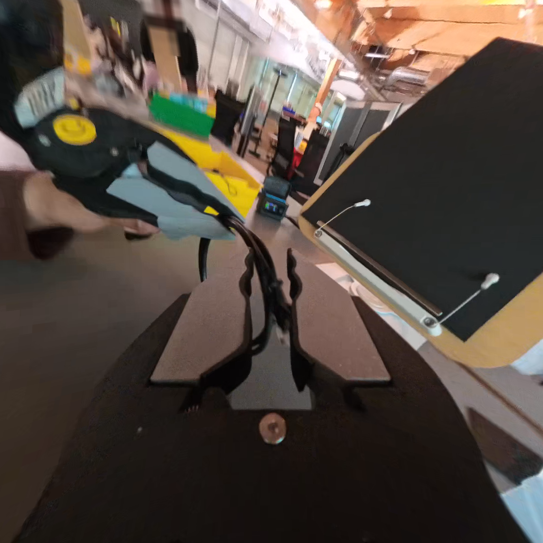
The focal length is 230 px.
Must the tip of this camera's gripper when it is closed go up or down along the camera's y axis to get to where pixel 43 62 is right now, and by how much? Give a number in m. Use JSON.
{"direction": "up", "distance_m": 0.108}

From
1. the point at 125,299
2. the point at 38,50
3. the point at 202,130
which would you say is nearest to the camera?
the point at 38,50

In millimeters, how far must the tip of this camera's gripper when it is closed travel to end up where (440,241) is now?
269

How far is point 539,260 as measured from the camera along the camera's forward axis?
0.254m

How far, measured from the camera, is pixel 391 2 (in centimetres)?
356.0

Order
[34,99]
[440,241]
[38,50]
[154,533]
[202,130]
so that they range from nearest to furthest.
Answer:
[154,533] < [38,50] < [34,99] < [440,241] < [202,130]

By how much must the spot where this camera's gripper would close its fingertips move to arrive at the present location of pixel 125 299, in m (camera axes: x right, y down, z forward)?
(-0.155, 0.043, 0.090)

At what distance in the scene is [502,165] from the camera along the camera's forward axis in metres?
0.303

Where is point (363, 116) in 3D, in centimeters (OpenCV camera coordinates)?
(31.7, -53.5, 78.4)

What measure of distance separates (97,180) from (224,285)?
0.499ft

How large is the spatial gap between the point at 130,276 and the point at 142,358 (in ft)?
0.783

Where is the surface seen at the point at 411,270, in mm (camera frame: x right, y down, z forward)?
(186, -1, 304)

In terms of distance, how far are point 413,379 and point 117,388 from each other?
8.1cm

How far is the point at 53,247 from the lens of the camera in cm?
26.6

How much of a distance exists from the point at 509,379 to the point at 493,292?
11.30 inches

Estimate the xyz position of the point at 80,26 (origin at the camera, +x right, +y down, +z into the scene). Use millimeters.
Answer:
(-957, -1226, 1141)

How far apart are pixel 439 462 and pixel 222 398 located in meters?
0.049

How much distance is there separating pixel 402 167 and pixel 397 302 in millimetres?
219

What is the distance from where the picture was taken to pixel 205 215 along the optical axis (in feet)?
0.623

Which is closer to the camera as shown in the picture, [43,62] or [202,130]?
[43,62]

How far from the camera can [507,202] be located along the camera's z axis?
28.5cm

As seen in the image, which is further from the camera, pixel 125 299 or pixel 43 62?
pixel 125 299

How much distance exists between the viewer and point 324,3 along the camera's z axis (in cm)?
435.6

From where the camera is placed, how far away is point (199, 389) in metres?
0.062

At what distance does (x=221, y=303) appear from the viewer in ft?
0.296

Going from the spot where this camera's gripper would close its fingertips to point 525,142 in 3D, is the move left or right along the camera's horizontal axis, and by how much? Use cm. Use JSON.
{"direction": "right", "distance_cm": 34.0}

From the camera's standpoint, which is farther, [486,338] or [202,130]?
[202,130]
